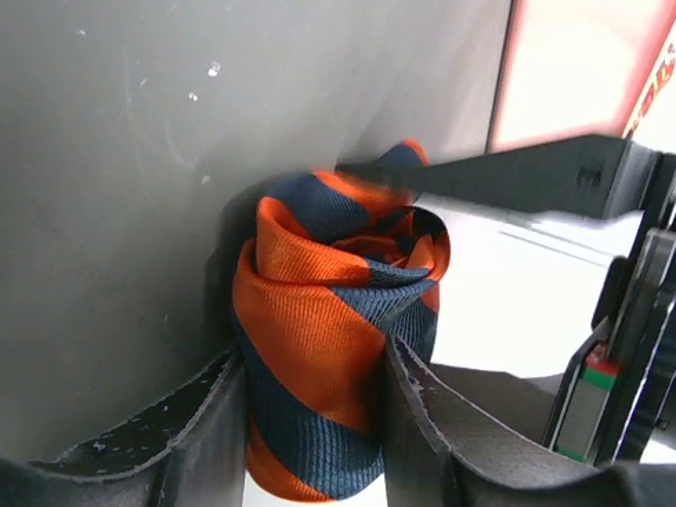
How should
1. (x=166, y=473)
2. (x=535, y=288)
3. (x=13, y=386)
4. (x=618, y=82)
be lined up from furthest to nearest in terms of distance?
1. (x=535, y=288)
2. (x=618, y=82)
3. (x=13, y=386)
4. (x=166, y=473)

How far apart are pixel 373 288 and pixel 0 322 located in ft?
0.234

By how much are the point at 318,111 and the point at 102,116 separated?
7.3cm

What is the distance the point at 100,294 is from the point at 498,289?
2.603 feet

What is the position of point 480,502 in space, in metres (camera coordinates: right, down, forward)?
(0.013, 0.022, 0.048)

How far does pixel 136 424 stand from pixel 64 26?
2.25 inches

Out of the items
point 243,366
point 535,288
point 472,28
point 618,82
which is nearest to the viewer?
point 243,366

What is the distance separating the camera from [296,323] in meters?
0.113

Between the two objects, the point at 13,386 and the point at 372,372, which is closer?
the point at 13,386

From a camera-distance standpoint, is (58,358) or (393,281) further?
(393,281)

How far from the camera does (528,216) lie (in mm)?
136

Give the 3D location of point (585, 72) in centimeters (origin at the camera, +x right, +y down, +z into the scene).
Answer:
(14.4, -10.6, 32.3)

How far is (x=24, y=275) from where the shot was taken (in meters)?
0.077

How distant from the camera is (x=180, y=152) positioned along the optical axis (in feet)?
0.328

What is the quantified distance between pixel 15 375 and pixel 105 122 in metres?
0.041

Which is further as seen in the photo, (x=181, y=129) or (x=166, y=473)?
(x=181, y=129)

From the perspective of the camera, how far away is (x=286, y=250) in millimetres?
114

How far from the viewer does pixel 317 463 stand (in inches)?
4.73

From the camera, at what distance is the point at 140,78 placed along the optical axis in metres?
0.085

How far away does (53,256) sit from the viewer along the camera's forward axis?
8.1cm

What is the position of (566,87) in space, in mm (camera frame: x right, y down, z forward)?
(139, -101, 338)

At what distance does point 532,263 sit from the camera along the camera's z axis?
85.1 cm

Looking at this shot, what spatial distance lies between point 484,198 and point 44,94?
10.3 centimetres
